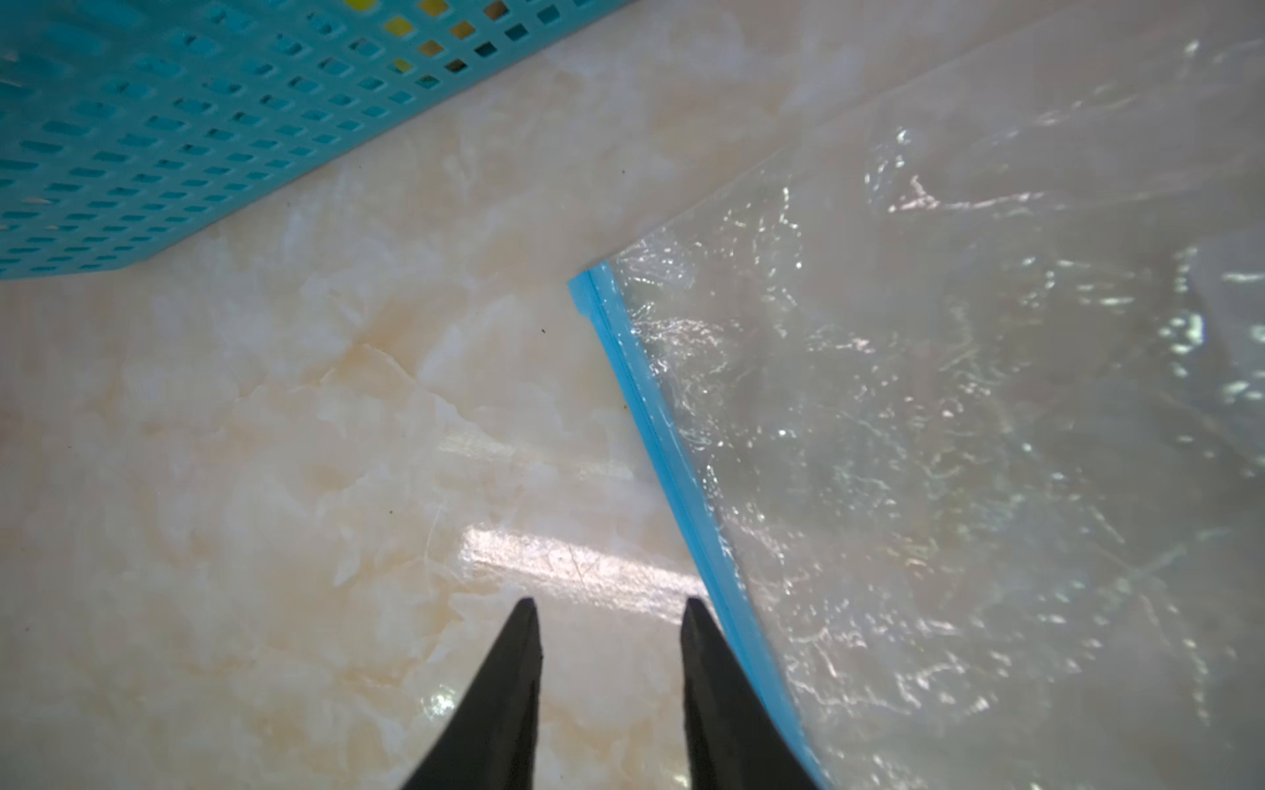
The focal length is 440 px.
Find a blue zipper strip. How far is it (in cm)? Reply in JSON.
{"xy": [595, 289], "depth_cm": 14.5}
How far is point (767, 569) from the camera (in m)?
0.137
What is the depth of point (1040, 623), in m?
0.119
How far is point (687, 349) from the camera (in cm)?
13.8
